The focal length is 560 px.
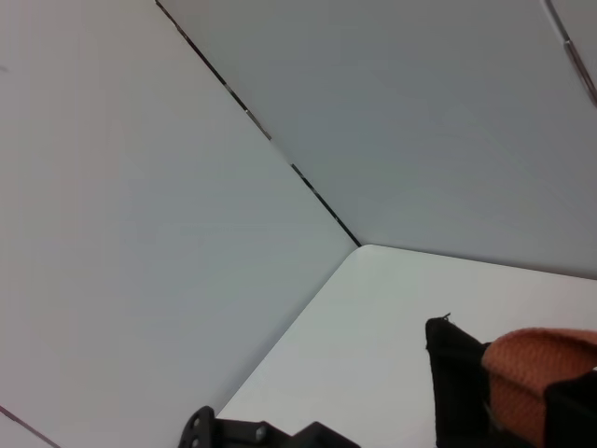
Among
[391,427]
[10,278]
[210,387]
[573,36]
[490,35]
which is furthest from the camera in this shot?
[210,387]

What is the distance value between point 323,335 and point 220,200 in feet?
0.65

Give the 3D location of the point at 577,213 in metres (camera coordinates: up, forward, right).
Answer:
(0.009, 0.406, 0.194)

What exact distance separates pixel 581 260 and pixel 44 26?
53.9 centimetres

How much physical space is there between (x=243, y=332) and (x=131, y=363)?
5.23 inches

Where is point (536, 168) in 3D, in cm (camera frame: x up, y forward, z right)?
(4.0, 39.9, 16.3)

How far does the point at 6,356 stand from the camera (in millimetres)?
573

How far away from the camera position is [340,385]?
55.6 cm

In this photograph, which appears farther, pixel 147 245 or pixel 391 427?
pixel 147 245

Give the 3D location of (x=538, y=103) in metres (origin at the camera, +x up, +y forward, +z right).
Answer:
(0.075, 0.352, 0.144)

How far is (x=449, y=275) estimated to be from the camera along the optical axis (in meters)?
0.57

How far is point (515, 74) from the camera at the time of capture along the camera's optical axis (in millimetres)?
347

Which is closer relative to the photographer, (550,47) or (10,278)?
(550,47)

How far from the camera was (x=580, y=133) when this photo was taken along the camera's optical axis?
34.6 cm

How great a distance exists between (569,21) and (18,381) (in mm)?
578

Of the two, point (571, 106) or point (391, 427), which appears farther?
point (391, 427)

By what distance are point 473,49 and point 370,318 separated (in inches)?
12.84

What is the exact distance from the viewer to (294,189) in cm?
71.1

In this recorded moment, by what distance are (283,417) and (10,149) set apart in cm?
38.0

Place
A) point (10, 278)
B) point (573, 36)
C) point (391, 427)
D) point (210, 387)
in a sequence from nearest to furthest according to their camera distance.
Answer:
point (573, 36) → point (391, 427) → point (10, 278) → point (210, 387)

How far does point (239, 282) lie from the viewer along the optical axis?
26.86 inches

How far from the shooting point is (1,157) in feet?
1.82

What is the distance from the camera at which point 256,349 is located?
0.69 meters
